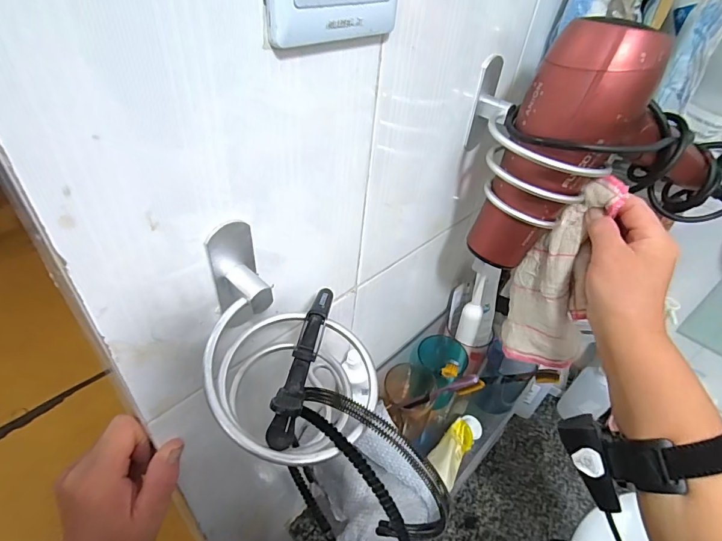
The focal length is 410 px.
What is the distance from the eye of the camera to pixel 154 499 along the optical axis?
11.75 inches

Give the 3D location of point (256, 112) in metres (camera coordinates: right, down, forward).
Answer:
(-0.054, -0.081, 0.212)

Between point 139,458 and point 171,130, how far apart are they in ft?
0.855

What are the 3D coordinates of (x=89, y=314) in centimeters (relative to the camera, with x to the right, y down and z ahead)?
(-13.3, 2.1, 20.2)

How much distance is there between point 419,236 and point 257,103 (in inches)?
9.97

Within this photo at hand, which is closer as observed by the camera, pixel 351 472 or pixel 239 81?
pixel 239 81

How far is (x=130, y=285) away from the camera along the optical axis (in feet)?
0.691

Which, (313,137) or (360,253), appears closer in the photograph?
(313,137)

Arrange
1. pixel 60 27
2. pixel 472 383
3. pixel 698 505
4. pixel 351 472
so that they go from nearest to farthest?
pixel 60 27
pixel 698 505
pixel 351 472
pixel 472 383

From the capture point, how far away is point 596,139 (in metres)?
0.309

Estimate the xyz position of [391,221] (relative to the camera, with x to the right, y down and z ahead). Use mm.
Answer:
(28, -45, 374)

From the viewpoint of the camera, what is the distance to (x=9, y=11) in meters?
0.127

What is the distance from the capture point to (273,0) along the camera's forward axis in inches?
7.21

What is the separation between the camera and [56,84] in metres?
0.146

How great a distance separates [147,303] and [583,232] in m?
0.350

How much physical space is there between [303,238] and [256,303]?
0.225 feet

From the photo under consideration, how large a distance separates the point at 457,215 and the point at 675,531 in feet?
1.056

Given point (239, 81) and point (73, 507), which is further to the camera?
point (73, 507)

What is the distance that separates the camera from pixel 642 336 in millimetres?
307

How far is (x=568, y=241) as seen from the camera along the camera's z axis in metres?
0.375

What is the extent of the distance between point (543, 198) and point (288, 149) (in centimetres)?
22.3

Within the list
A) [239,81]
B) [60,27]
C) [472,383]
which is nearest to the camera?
[60,27]

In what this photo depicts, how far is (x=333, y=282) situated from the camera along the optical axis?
0.353 metres
